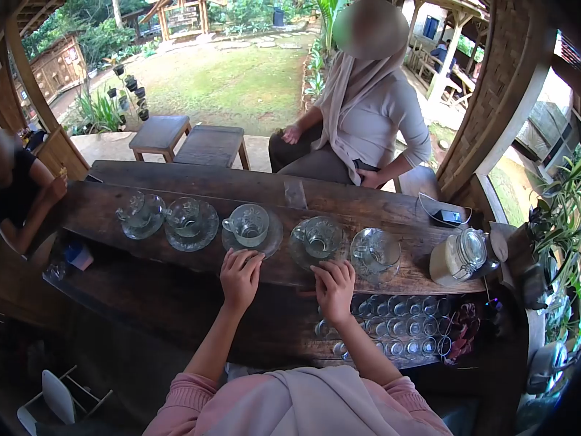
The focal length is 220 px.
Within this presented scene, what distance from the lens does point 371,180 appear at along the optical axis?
0.823 meters

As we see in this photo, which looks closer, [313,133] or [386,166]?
[386,166]

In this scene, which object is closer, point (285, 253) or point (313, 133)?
point (285, 253)

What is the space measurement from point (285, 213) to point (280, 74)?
13.569 feet

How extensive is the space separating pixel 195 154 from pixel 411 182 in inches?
44.14

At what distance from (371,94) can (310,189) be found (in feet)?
1.331

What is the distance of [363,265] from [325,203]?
1.079 feet

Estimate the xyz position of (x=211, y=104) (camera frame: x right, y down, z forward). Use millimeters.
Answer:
(-1200, -1750, 2962)

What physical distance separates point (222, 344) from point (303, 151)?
0.866 metres

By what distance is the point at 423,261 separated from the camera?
52.5 cm

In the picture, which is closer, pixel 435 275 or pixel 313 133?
pixel 435 275

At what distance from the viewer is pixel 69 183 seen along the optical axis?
529 mm

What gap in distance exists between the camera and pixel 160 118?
46.02 inches

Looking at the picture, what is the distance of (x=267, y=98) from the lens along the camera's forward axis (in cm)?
305.9

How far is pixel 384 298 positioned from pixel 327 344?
22.3cm

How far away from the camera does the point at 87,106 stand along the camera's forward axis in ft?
7.707

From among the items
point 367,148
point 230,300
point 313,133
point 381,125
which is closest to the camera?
point 230,300

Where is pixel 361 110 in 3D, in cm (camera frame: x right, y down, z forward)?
(25.0, -36.5, 67.6)

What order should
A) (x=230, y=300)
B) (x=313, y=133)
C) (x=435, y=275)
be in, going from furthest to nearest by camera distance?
(x=313, y=133) > (x=435, y=275) > (x=230, y=300)

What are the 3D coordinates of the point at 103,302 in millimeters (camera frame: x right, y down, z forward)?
(-588, 281, 488)

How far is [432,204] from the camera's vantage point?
847mm

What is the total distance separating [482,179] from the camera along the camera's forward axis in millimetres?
807

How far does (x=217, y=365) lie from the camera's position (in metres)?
0.375
